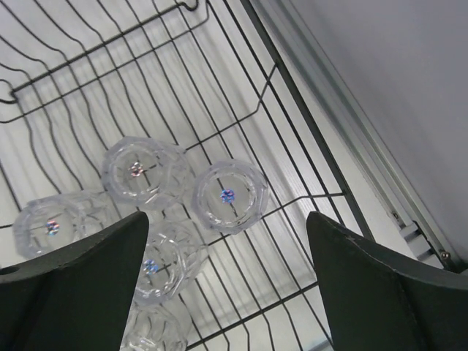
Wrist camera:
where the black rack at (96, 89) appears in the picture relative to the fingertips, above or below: above
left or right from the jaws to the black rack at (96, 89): left
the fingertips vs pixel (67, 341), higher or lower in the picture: higher
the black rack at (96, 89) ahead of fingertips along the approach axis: 9.8 in
